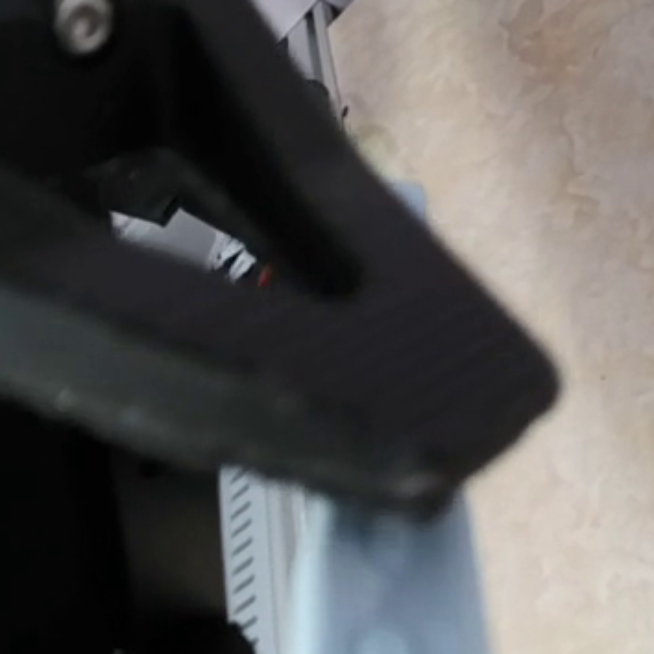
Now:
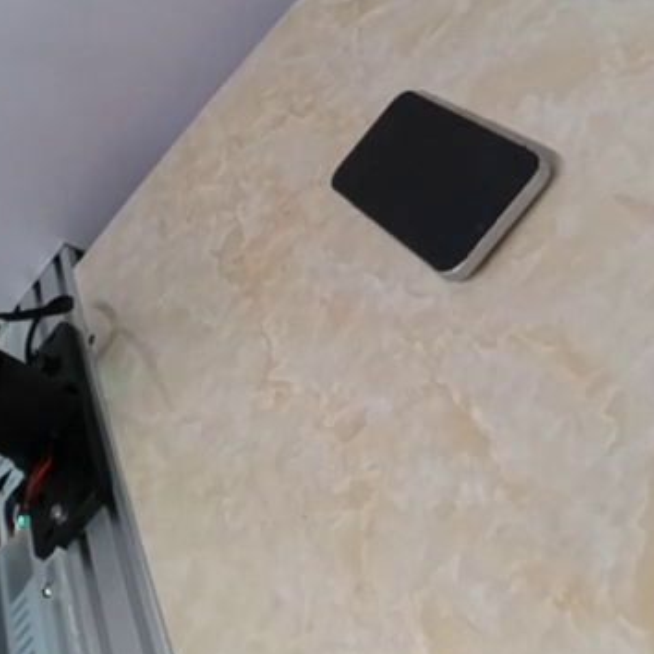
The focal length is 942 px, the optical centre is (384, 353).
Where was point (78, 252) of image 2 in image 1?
[335, 9]
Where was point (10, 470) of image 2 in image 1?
[239, 251]
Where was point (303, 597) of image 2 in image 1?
[592, 481]
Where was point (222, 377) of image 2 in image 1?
[507, 179]
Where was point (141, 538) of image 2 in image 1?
hidden
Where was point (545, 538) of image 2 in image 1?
out of view
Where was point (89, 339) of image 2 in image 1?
[342, 110]
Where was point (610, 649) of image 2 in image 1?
out of view
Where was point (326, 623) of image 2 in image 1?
[618, 522]
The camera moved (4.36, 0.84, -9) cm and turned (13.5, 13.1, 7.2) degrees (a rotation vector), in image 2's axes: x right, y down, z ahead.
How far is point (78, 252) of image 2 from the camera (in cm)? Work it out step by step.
In image 1: (335, 9)
Lens distortion: too large to triangulate
Depth by eye ≈ 79.3 cm
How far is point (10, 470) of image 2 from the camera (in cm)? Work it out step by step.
In image 1: (239, 251)
Lens distortion: too large to triangulate
Depth by eye ≈ 65.7 cm
